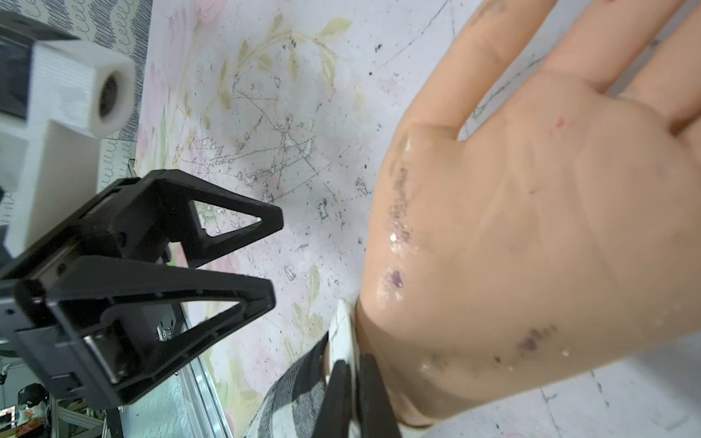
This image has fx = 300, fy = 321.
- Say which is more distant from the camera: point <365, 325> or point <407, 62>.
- point <407, 62>
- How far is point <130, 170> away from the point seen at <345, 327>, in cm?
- It's about 72.5 cm.
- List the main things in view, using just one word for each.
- Hand, gripper, cloth, table
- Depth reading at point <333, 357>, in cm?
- Its depth is about 9.6 cm.
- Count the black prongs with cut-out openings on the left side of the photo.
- There are two black prongs with cut-out openings.
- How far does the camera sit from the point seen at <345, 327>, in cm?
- About 9.8 cm from the camera.
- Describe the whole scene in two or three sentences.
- A tan, artificial-looking hand with dark smudges lies palm up on a scratched, pale surface with a faded floral pattern. A black gripper with a white part reaches in from the left. At the bottom, a black-and-white checked cloth with a white edge sits beside the wrist, near slim black gripper tips.
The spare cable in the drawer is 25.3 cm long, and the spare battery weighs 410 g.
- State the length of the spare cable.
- 25.3 cm
